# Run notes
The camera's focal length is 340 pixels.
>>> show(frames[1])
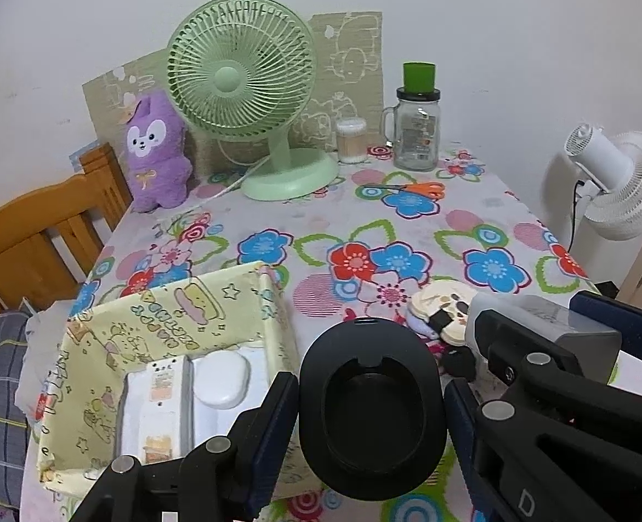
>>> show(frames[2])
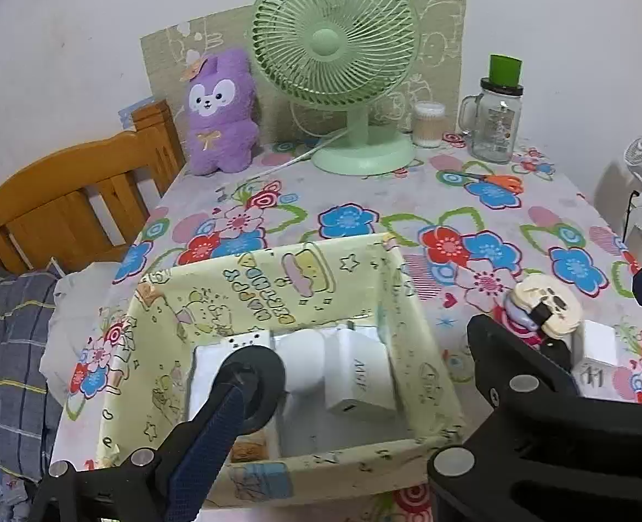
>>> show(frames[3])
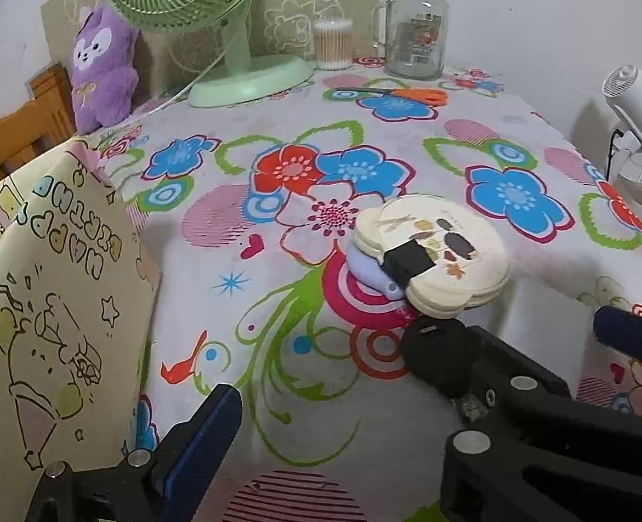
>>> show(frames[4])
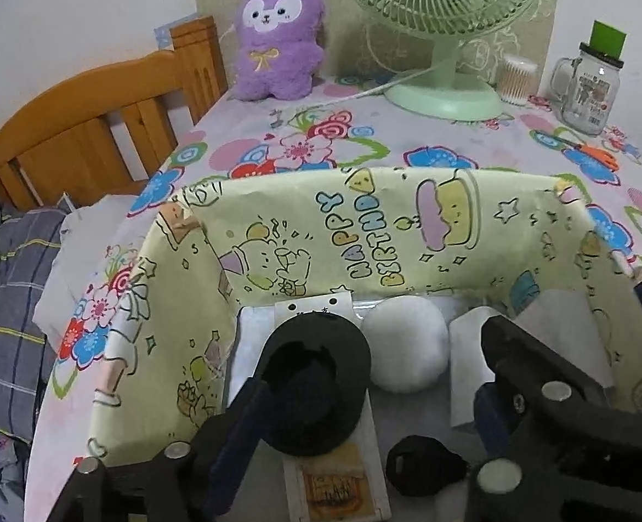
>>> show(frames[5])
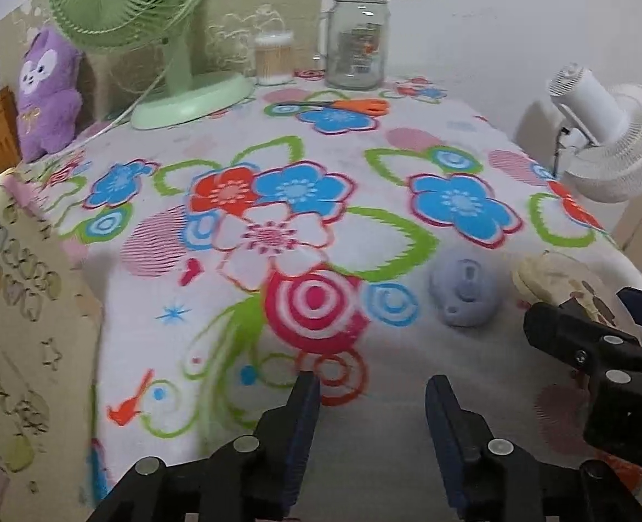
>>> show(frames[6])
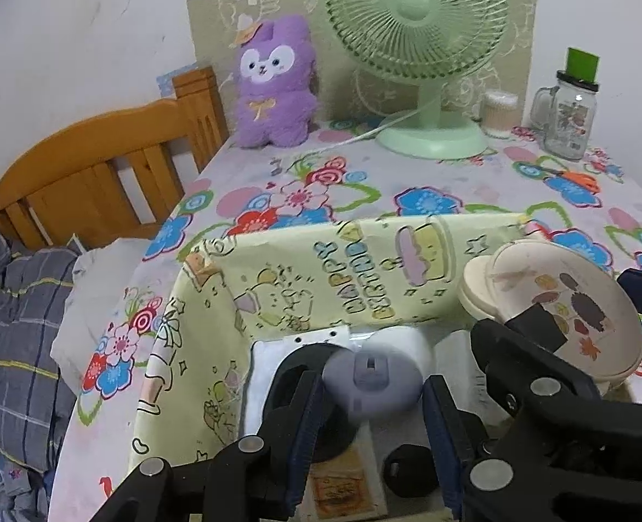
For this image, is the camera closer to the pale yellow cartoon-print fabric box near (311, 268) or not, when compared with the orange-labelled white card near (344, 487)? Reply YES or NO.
NO
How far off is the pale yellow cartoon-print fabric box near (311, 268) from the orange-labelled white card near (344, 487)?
I get 11.7 cm.
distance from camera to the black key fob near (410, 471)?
It's 14.8 cm away.
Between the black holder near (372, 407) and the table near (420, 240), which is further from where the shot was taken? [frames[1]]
That would be the table.
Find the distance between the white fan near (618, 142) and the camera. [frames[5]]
The white fan near (618, 142) sits about 40.6 cm away.
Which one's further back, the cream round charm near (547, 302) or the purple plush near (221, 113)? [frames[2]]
The more distant is the purple plush.
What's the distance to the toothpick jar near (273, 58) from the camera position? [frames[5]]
40.9 cm from the camera.
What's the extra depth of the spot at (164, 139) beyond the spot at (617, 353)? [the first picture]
About 43.8 cm.
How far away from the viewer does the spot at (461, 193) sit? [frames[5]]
I'd estimate 22.4 cm.
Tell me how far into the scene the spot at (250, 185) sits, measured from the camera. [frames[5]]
The spot at (250, 185) sits about 23.6 cm away.
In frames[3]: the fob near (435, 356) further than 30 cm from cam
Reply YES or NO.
NO
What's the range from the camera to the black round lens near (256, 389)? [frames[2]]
I'd say 22.5 cm.
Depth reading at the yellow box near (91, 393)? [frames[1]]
The camera is 23.0 cm from the yellow box near (91, 393).
